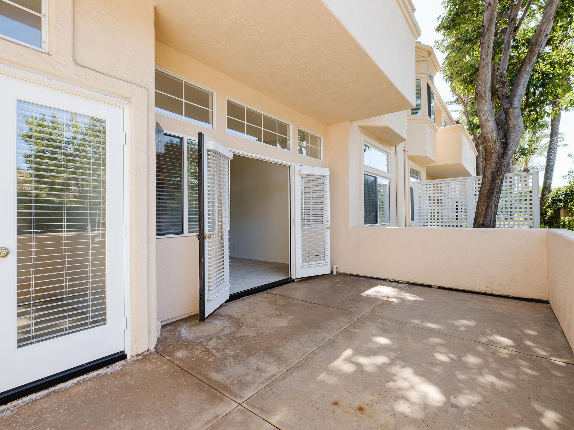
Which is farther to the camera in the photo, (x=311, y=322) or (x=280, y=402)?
(x=311, y=322)

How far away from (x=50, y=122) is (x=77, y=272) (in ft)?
4.06

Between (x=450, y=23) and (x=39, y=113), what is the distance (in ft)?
26.7

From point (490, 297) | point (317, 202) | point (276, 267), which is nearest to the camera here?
point (490, 297)

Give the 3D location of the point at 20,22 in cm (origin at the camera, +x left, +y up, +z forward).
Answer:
(199, 144, 215)

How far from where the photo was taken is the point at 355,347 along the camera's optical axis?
2810mm

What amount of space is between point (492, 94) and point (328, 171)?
14.2ft

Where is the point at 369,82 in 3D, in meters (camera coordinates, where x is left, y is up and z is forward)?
(-1.27, 2.03, 4.23)

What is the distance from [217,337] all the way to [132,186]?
1.80m

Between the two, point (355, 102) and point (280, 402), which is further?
point (355, 102)

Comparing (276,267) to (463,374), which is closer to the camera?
(463,374)

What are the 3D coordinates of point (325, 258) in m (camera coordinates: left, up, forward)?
(-0.85, -0.95, 6.05)

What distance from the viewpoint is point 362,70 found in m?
3.90

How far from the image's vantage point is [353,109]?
5349 millimetres

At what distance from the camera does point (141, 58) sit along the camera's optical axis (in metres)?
2.76

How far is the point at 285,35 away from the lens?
3.17 metres

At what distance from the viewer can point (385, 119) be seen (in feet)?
21.2

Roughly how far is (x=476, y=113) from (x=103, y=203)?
11.0 m

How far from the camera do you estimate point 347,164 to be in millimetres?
6125

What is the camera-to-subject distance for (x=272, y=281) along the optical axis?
5.55 meters

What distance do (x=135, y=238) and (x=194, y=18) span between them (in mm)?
2353

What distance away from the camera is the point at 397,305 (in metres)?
4.07

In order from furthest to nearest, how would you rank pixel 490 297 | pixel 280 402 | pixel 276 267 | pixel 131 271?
pixel 276 267 → pixel 490 297 → pixel 131 271 → pixel 280 402
